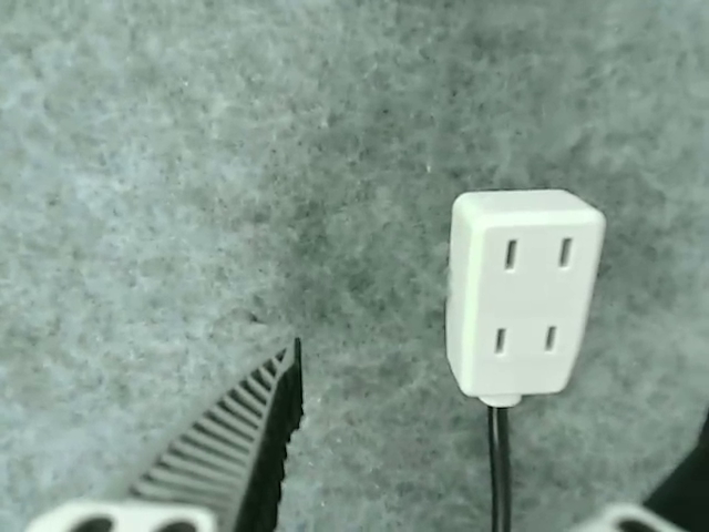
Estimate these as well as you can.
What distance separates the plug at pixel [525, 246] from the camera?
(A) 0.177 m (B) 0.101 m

B

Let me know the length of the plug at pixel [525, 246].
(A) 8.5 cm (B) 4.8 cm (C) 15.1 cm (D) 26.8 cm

B

